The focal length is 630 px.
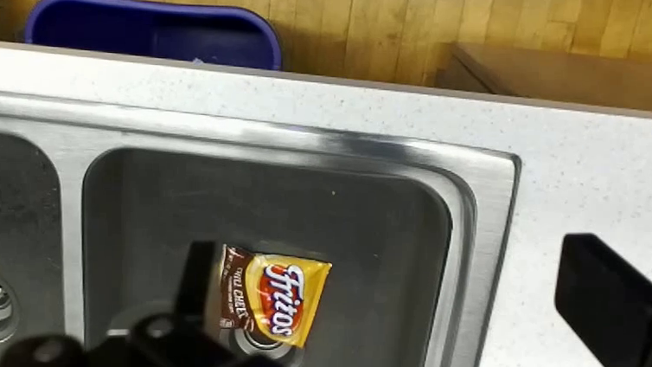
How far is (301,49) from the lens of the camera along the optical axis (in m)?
1.41

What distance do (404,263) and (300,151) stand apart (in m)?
0.23

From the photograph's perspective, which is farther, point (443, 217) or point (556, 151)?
point (443, 217)

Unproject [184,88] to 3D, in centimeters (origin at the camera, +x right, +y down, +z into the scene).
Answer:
(-12.9, -8.6, 56.4)

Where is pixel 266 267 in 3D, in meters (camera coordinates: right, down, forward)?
(-0.072, 0.101, 0.758)

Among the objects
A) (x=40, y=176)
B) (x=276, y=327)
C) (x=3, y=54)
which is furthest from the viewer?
(x=276, y=327)

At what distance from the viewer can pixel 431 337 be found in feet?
2.09

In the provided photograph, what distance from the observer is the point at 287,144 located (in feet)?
1.88

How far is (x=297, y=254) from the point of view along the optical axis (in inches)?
29.70

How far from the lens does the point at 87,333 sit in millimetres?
663

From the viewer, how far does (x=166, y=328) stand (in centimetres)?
11.0

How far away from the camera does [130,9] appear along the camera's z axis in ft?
3.00

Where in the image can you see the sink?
(496, 209)

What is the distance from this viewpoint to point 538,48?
4.581 ft

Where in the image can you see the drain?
[264, 349]

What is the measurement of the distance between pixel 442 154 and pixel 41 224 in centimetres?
49.5

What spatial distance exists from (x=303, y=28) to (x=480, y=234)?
35.90 inches

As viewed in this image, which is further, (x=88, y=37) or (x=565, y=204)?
(x=88, y=37)

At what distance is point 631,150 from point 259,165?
0.37 m
